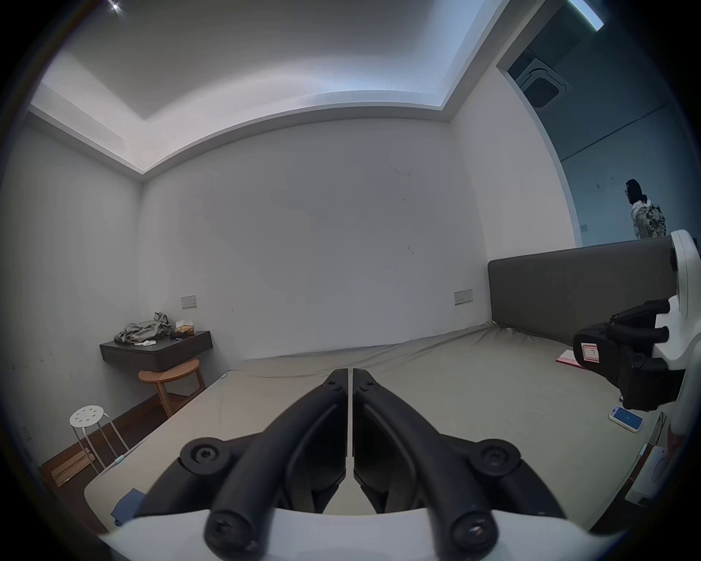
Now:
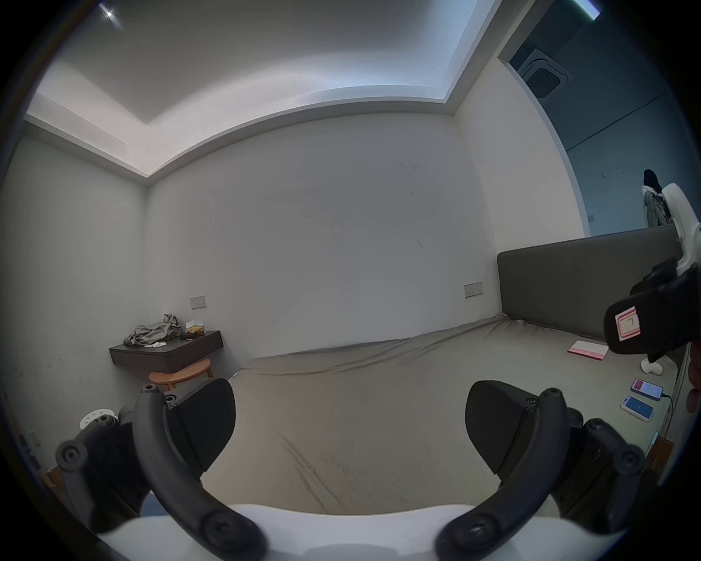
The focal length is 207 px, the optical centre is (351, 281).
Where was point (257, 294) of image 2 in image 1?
[247, 296]
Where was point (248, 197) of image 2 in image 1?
[242, 198]
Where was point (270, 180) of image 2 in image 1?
[265, 182]
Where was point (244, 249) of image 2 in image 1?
[236, 250]
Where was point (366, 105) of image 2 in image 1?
[363, 110]
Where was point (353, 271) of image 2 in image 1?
[344, 275]
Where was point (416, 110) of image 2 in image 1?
[413, 117]
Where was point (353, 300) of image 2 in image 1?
[343, 304]
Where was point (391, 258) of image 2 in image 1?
[382, 264]
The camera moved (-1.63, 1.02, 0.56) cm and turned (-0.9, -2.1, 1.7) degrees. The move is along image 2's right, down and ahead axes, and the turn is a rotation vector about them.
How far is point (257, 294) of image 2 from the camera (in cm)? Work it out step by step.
Match in image 1: (247, 296)
Lens distortion: too large to triangulate
Estimated depth ~ 142.1 cm
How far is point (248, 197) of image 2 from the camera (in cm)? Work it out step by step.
Match in image 1: (242, 198)
Lens distortion: too large to triangulate
Estimated depth ~ 140.8 cm
